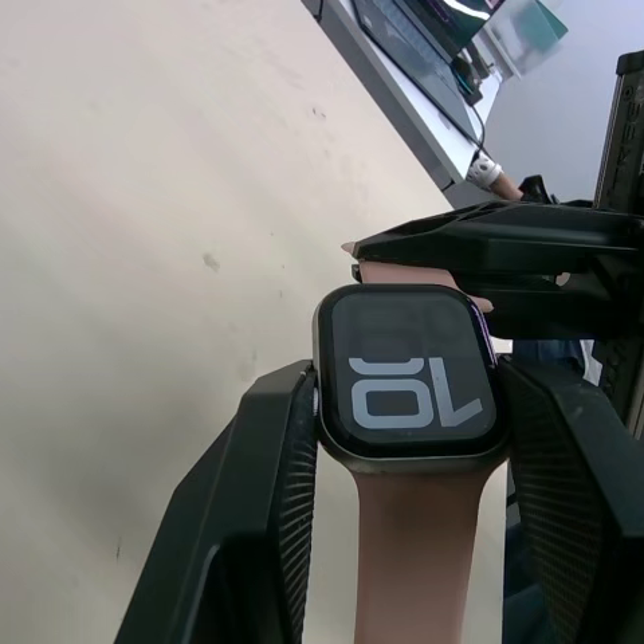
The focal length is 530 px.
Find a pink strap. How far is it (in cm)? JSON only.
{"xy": [416, 517], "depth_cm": 9.3}
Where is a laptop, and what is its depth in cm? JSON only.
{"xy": [421, 34], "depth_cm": 95.9}
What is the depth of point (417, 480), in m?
0.09
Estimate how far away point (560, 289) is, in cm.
14.2
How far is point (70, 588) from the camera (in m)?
0.14
